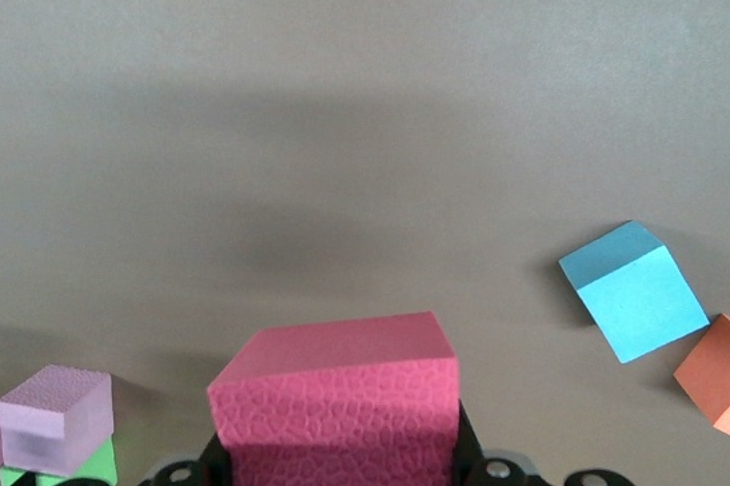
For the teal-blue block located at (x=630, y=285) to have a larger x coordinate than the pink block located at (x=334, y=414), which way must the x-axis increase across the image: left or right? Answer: Right
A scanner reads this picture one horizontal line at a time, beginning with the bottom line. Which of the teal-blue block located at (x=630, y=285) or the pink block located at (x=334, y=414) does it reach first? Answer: The pink block
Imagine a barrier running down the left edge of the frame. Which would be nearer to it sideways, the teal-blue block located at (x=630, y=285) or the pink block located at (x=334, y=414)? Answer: The pink block
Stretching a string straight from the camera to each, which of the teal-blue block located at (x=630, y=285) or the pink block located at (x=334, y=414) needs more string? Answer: The teal-blue block
